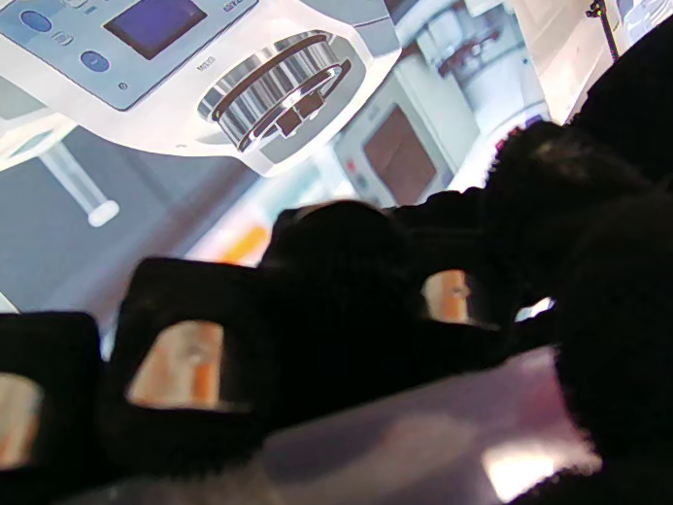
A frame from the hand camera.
1. Quick one: depth of the surface at (2, 461), in m?
0.055 m
2. Compare the depth of the surface at (565, 50) and the surface at (277, 8). Which is farther?
the surface at (565, 50)
3. Depth reading at the surface at (223, 72), in m?
0.739 m
4. distance from camera to the surface at (123, 60), in m?
0.629 m
